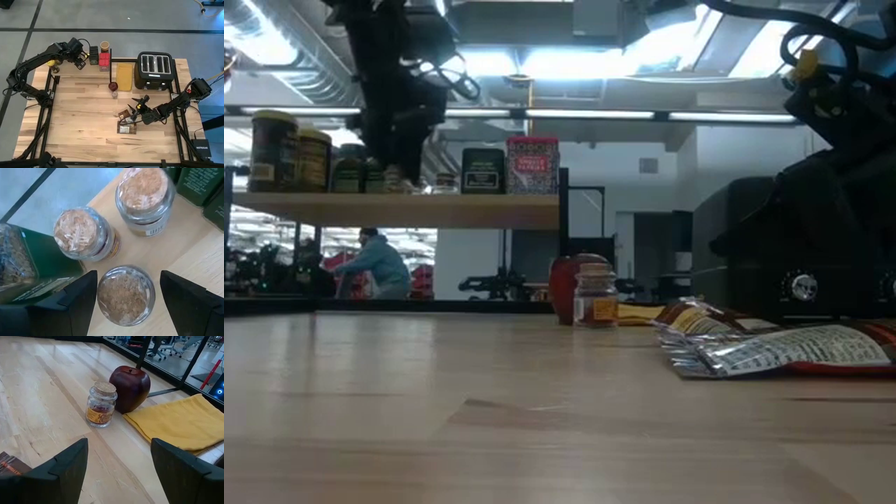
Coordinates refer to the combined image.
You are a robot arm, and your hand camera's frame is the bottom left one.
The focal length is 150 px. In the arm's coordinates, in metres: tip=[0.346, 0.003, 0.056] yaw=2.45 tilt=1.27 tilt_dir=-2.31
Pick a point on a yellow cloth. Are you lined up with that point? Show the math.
Yellow cloth: pixel (187, 422)
Going straight down, the gripper lands at: (105, 492)
Offset right in the image ≈ 0.153 m
Offset up in the image ≈ 0.143 m
Image right, in the arm's axes = (cos(yaw), sin(yaw)) = (cos(2.45), sin(2.45)) = (-0.770, 0.638)
Image up, in the arm's axes = (-sin(yaw), cos(yaw)) = (-0.638, -0.770)
Move = offset right × image right + offset up × image up = 0.153 × (-0.770, 0.638) + 0.143 × (-0.638, -0.770) = (-0.209, -0.012) m
Target = tip + move = (0.346, 0.003) + (-0.209, -0.012) = (0.137, -0.009) m
Distance to move = √((-0.209)² + (-0.012)²) = 0.209 m
Lined up (within 0.02 m)? 0.209 ≥ 0.02, so no
